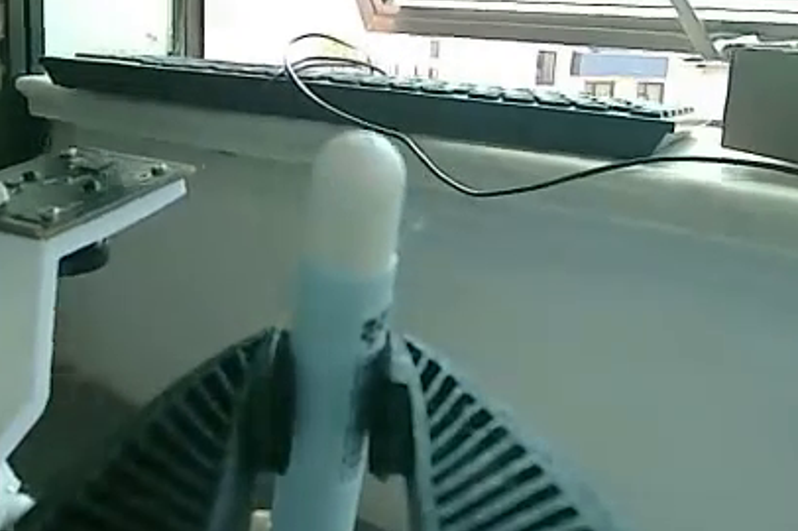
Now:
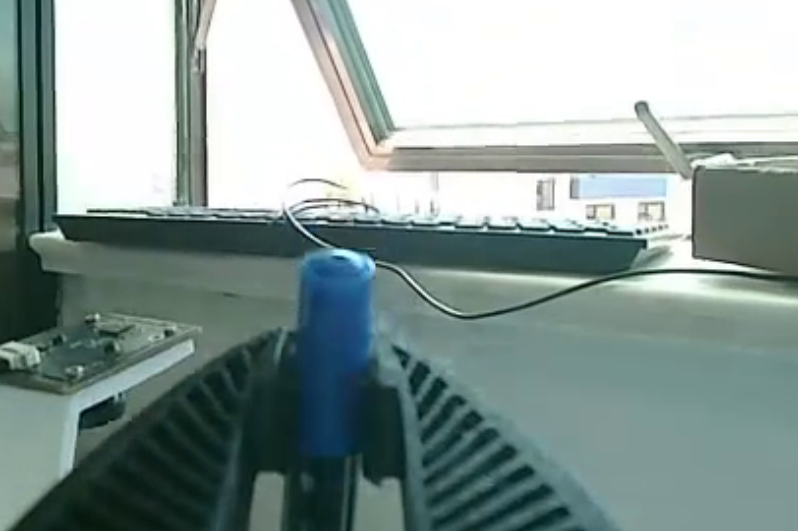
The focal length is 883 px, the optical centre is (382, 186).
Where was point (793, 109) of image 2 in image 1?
out of view
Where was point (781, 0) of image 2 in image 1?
out of view
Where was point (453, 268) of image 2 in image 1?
[464, 141]
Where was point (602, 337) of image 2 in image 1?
[616, 222]
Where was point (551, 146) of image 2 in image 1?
[565, 15]
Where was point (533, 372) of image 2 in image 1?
[540, 253]
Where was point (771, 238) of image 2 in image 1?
out of view
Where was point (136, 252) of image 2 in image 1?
[128, 102]
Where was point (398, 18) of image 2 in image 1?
out of view
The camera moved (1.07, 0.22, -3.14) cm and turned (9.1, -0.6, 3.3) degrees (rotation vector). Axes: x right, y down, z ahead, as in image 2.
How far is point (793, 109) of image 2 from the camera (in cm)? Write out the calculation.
Same point in image 1: out of view, so can't triangulate
Depth by eye ~ 76.8 cm
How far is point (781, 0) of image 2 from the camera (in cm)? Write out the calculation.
Same point in image 1: out of view, so can't triangulate
Depth by eye ~ 75.8 cm
